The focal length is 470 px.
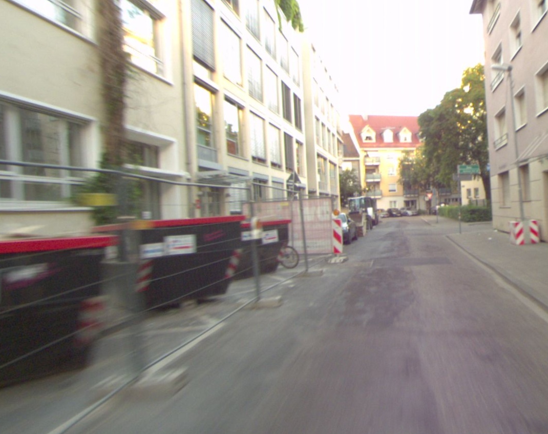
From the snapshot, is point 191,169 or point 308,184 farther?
point 308,184

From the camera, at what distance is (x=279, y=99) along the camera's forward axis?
28380 millimetres

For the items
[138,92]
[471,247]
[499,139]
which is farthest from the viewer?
[499,139]

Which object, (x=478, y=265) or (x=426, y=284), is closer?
(x=426, y=284)

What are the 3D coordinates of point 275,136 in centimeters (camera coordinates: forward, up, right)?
(2711, 454, 32)

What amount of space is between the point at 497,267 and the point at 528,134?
21.8ft

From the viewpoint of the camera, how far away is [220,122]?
1948cm

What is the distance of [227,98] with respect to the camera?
2048 centimetres

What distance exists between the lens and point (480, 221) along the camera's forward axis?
3284cm

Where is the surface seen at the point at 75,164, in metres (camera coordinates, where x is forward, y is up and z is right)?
(12.46, 1.22, -4.30)

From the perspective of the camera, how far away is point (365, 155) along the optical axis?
77702 mm

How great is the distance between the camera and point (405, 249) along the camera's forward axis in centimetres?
1695

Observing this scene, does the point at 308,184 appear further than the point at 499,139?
Yes

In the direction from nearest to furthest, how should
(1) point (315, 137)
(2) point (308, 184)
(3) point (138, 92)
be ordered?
1. (3) point (138, 92)
2. (2) point (308, 184)
3. (1) point (315, 137)

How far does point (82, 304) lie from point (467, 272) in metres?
8.67

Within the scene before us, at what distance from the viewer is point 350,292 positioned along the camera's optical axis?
9.23m

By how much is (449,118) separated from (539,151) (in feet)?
91.8

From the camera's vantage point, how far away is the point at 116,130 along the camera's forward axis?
41.4 ft

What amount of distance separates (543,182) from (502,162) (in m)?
6.21

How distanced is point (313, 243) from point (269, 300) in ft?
19.5

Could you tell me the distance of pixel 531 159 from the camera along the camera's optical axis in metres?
14.4

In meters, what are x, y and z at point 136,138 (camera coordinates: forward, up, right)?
(14.11, 2.13, -3.46)

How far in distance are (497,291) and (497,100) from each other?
562 inches
